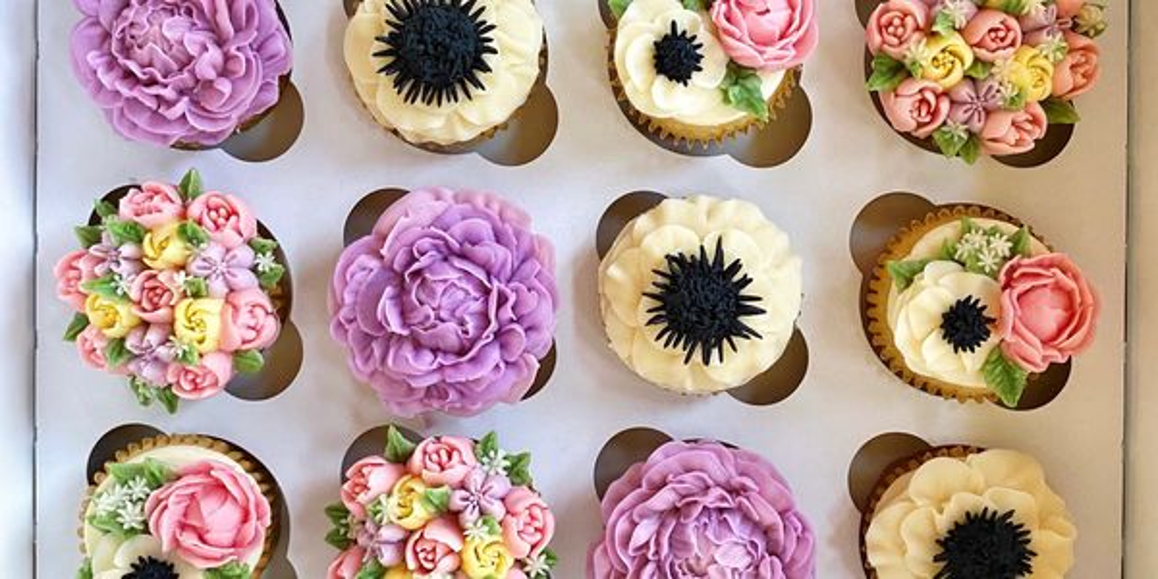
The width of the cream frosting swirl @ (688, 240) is 6.4 cm.
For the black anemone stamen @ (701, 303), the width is 3.5 cm.
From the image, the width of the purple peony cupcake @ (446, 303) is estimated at 7.2 cm.
